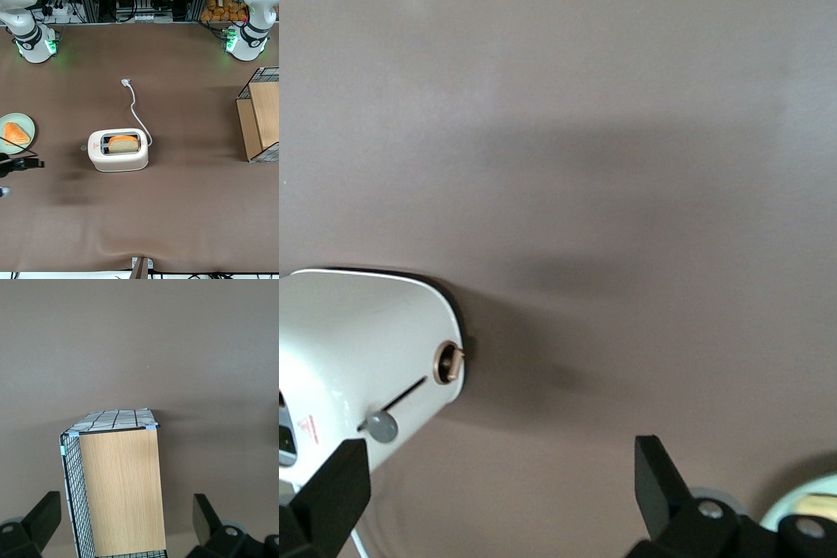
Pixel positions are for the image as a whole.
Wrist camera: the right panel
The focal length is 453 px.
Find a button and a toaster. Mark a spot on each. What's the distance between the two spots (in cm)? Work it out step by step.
Button: at (380, 426), depth ≈ 31.1 cm
Toaster: at (354, 335), depth ≈ 33.4 cm
Gap in the image plane ≈ 6.6 cm
Depth gap = 33.4 - 31.1 = 2.3 cm
Total distance = sqrt(gap in the image plane^2 + depth gap^2) = sqrt(6.6^2 + 2.3^2) = 7.0 cm
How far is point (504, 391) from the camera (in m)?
0.444
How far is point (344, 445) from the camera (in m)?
0.129
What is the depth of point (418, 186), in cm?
41.5
